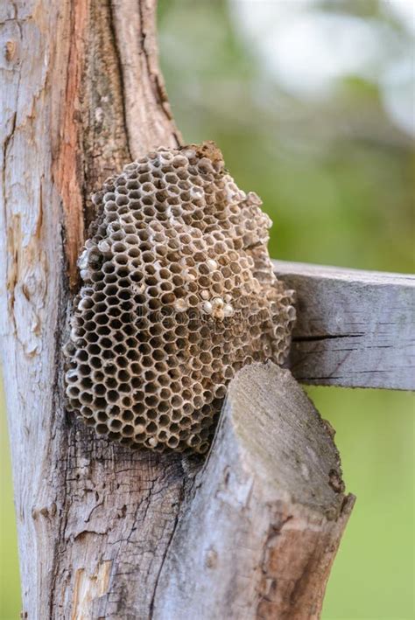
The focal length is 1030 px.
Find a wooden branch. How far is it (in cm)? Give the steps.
Location: (258, 510)
Edge pixels: (228, 616), (295, 382)
Apparent span = sqrt((295 - 228)^2 + (616 - 382)^2) = 243 px
Real span ≈ 8.0 cm
Distance from the camera = focal length * real span / apparent span = 1030 * 8.0 / 243 = 33.9 cm
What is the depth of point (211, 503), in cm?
34.2
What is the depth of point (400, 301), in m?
0.380
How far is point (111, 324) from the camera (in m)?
0.370
